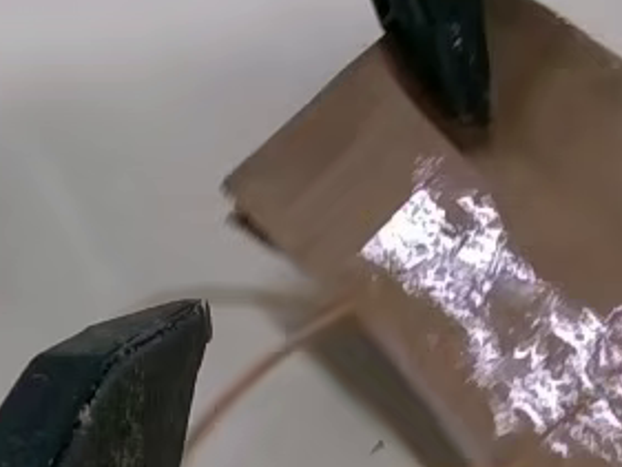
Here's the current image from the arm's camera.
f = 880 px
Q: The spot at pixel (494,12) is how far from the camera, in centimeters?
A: 29.7 cm
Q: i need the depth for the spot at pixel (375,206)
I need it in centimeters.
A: 27.7 cm
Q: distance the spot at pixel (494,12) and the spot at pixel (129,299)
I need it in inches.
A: 6.4 in
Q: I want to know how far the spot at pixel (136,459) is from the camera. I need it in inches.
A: 3.2 in
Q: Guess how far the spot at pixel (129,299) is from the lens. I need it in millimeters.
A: 320 mm
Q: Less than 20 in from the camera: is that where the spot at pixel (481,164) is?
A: yes
